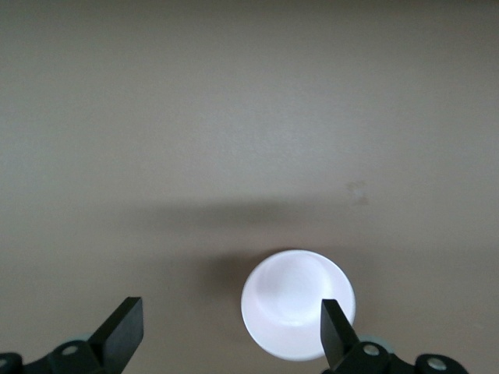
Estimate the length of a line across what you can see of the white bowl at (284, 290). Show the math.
Actual size: about 12.5 cm
Edge pixels: (259, 345), (333, 262)
Apparent size = sqrt((333 - 259)^2 + (345 - 262)^2) = 111 px
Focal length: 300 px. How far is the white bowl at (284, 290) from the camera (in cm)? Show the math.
Depth = focal length * actual size / apparent size = 300 * 12.5 / 111 = 33.8 cm
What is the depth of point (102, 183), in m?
0.354
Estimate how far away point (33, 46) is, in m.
0.344
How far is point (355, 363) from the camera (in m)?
0.097
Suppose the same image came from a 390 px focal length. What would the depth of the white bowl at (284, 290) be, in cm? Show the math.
Depth = focal length * actual size / apparent size = 390 * 12.5 / 111 = 43.9 cm
